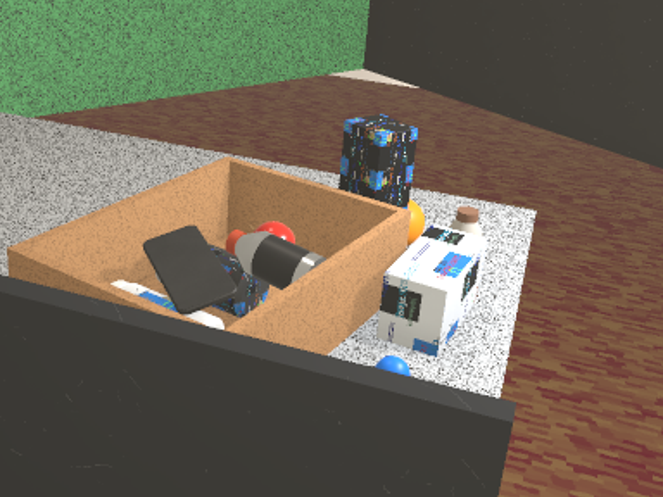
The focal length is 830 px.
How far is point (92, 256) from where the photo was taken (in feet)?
3.301

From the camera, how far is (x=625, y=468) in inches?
88.14

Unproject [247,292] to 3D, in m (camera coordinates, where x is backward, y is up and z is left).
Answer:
(-1.009, -0.053, 0.102)

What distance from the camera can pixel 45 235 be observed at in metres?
0.936

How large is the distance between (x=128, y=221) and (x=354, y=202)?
0.298 meters

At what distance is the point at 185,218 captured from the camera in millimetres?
1149

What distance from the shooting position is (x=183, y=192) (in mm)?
1128

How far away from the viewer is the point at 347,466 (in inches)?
20.95

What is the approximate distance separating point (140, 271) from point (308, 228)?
23.9cm

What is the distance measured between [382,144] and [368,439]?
24.45 inches

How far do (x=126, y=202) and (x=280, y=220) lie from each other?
0.241 meters

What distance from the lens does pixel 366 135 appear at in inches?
43.27

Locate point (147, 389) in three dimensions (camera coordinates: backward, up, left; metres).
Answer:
(-0.556, -0.093, 0.123)

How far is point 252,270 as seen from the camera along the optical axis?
0.970 m

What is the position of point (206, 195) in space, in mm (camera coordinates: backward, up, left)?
(-1177, 75, 179)

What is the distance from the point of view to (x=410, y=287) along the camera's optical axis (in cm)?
98.3
